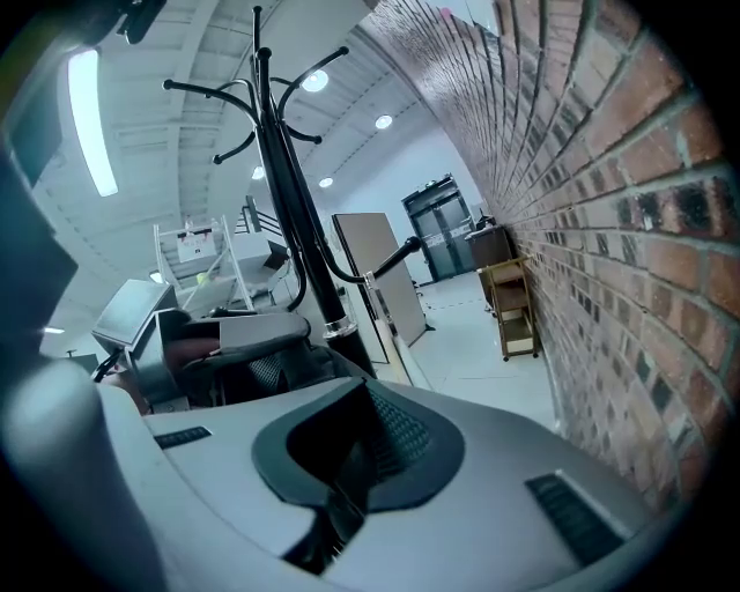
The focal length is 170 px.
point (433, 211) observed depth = 4.66 m
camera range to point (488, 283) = 1.61 m
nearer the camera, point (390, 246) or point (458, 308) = point (390, 246)
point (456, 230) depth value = 4.49 m
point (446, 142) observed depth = 3.72 m
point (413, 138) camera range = 4.11 m
